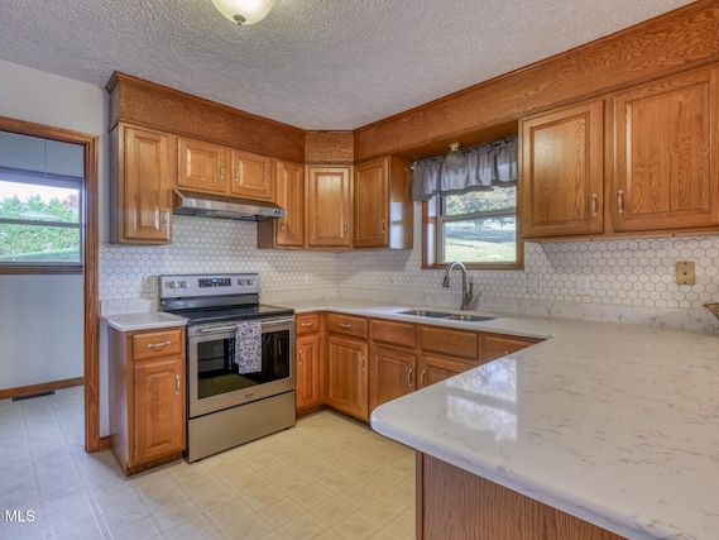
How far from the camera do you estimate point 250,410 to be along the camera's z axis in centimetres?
269

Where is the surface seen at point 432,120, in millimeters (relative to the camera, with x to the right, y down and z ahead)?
(541, -1092, 2767)

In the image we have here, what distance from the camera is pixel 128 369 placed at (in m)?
2.25

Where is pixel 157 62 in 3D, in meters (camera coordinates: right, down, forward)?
(-1.18, -1.21, 2.27)

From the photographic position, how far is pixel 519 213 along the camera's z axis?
7.71ft

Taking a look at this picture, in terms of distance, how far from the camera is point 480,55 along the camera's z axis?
83.1 inches

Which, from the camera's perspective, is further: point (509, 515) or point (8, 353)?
point (8, 353)

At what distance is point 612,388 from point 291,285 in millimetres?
2987

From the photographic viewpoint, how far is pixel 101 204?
262cm

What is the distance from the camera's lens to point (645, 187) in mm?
1801

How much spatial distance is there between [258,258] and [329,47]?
1905mm

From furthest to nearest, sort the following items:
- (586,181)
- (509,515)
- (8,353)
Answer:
(8,353)
(586,181)
(509,515)

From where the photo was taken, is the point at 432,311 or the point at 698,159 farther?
the point at 432,311

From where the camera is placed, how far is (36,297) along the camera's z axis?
3782mm

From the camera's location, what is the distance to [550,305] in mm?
2459

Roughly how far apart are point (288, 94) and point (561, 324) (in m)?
2.32

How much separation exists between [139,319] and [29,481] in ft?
3.41

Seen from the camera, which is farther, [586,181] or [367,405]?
[367,405]

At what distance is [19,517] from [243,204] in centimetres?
213

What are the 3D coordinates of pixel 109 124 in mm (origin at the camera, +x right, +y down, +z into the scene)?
(-1687, -983, 2636)

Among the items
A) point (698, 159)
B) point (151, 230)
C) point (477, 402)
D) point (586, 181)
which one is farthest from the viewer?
point (151, 230)

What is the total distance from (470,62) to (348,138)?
1.42 m

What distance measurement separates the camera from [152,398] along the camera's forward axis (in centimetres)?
233
